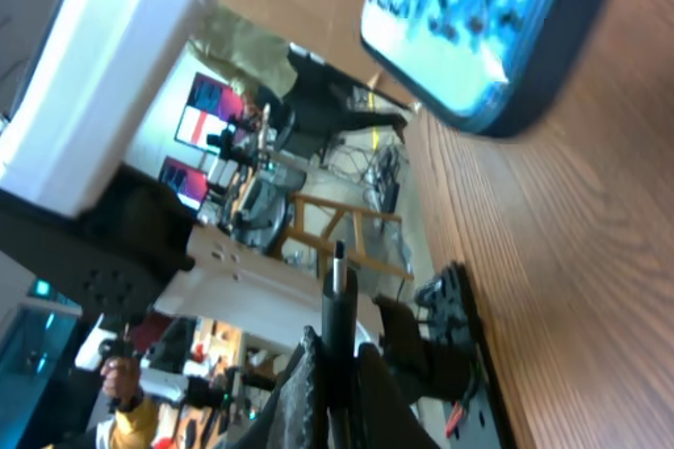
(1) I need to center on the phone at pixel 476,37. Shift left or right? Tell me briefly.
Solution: The answer is right.
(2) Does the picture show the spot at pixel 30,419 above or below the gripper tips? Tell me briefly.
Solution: The spot at pixel 30,419 appears below the gripper tips in the picture.
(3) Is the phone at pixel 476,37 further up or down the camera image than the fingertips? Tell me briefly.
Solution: The phone at pixel 476,37 is further up in the camera image.
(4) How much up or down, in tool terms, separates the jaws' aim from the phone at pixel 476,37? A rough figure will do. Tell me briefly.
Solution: Looks like 7 centimeters up.
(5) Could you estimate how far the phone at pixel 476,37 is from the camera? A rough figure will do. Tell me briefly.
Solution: Around 5 centimeters.
